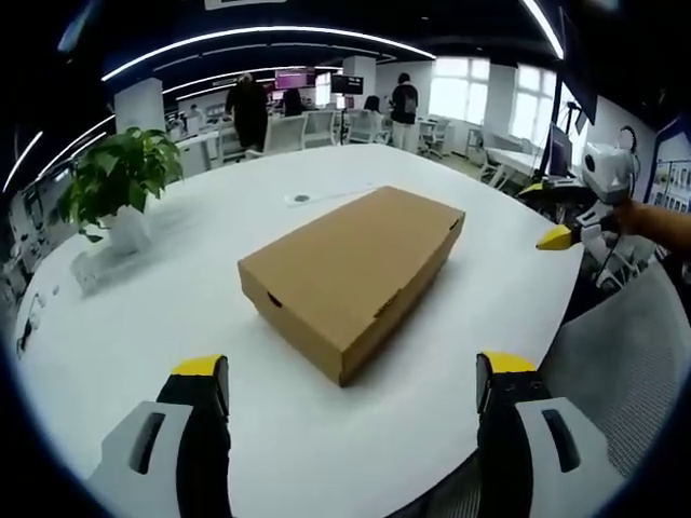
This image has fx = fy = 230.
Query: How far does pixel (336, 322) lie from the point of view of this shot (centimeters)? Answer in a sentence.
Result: Along the camera's viewing axis, pixel (336, 322) is 17.2 centimeters out.
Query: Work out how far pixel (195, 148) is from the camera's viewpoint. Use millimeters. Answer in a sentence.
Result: Pixel (195, 148) sits 2177 millimeters from the camera.
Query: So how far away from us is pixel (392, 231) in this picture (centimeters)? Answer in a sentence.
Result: The depth of pixel (392, 231) is 27.8 centimeters.
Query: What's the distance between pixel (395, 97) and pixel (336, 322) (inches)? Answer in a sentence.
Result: Pixel (336, 322) lies at a distance from pixel (395, 97) of about 147.2 inches.
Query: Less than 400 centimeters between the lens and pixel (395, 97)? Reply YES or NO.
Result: YES
